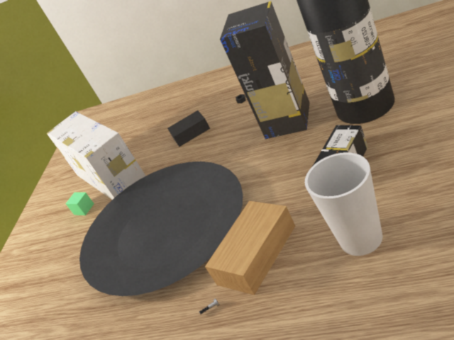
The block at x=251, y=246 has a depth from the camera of 0.69 m.
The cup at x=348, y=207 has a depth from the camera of 0.61 m.
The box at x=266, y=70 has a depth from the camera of 0.83 m.
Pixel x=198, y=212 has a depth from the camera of 0.83 m.
